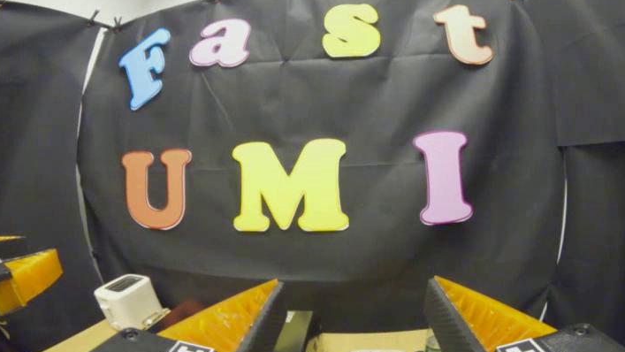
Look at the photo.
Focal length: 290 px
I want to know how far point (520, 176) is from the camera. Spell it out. Seventy centimetres
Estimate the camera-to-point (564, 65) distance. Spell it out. Fifty-eight centimetres
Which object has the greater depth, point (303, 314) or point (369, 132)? Point (369, 132)
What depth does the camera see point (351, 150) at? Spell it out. Eighty-one centimetres
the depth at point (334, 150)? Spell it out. Eighty-one centimetres
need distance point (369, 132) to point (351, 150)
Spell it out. Eight centimetres
